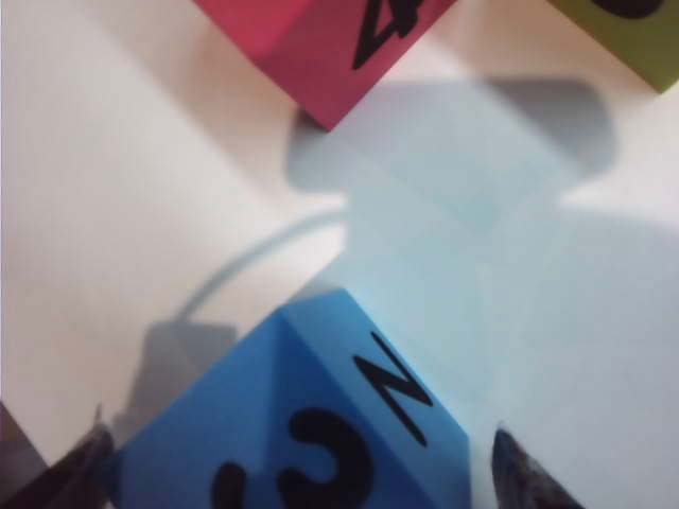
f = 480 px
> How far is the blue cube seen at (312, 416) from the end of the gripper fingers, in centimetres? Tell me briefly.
Around 1.7 centimeters to the blue cube seen at (312, 416).
